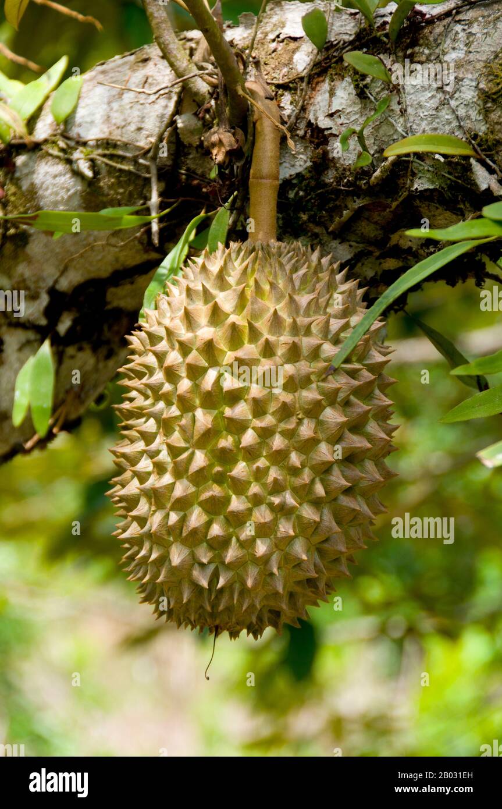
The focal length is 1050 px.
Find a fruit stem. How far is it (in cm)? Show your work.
Pixel: (263, 167)
Edges: (255, 82), (263, 240)
Apparent size = √((263 − 255)² + (240 − 82)²) = 158 px
True size ≈ 8.8 cm
Distance from the camera = focal length × true size / apparent size = 1050 × 8.8 / 158 = 58.5 cm
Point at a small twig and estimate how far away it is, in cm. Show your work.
Pixel: (153, 170)
Edges: (155, 246), (178, 89)
Apparent size = √((178 − 155)² + (246 − 89)²) = 159 px
True size ≈ 9.5 cm
Distance from the camera = focal length × true size / apparent size = 1050 × 9.5 / 159 = 62.7 cm
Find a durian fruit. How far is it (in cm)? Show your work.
Pixel: (251, 429)
Edges: (231, 635), (271, 101)
Apparent size = √((271 − 231)² + (635 − 101)²) = 535 px
True size ≈ 26.9 cm
Distance from the camera = focal length × true size / apparent size = 1050 × 26.9 / 535 = 52.8 cm
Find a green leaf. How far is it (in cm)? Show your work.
Pixel: (398, 291)
Edges: (331, 364), (474, 241)
Apparent size = √((474 − 331)² + (364 − 241)²) = 189 px
True size ≈ 8.8 cm
Distance from the camera = focal length × true size / apparent size = 1050 × 8.8 / 189 = 48.9 cm
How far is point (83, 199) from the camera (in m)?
0.667
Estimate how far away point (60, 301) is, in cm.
69.8
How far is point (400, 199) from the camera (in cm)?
59.3
